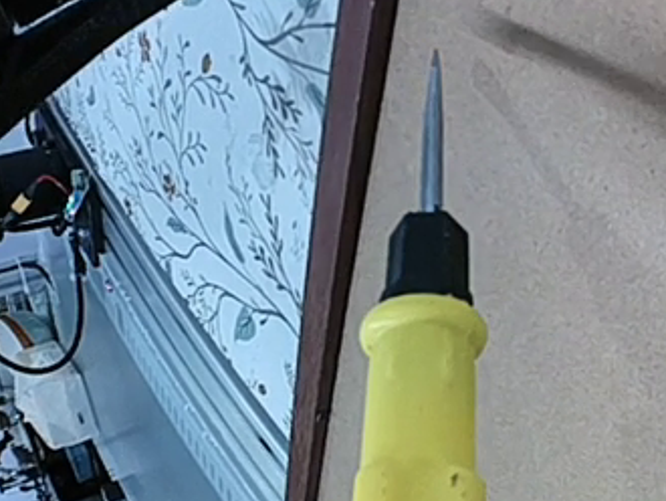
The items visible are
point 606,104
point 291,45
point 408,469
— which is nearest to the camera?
point 408,469

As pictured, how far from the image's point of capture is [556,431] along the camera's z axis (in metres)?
0.162

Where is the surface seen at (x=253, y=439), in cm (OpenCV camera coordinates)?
(-4.4, 10.3, 36.8)

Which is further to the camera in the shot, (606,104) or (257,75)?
(257,75)

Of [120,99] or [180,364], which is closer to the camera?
[120,99]

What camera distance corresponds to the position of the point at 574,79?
0.131m

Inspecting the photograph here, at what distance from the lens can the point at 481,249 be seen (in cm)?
16.7

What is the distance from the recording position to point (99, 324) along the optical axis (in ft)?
2.016

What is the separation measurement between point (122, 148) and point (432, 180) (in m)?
0.347

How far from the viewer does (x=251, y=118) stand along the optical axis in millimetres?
269

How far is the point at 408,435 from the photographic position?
8.4cm

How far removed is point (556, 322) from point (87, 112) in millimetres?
426

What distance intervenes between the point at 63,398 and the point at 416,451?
0.842 meters

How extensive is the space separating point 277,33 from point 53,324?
0.879 meters

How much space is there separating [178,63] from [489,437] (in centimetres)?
22.7

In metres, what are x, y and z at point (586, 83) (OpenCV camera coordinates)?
(0.050, -0.033, 0.128)

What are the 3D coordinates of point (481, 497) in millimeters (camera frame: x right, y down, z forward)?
(18, 31, 82)

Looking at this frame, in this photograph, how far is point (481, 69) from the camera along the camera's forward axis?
0.497 feet

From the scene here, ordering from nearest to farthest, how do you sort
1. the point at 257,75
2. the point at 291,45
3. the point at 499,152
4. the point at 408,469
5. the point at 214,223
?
the point at 408,469, the point at 499,152, the point at 291,45, the point at 257,75, the point at 214,223

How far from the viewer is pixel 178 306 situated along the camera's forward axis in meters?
0.412

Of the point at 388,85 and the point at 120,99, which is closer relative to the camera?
the point at 388,85

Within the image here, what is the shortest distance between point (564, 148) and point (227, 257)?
0.212 metres

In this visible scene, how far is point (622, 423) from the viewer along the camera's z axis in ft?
0.469
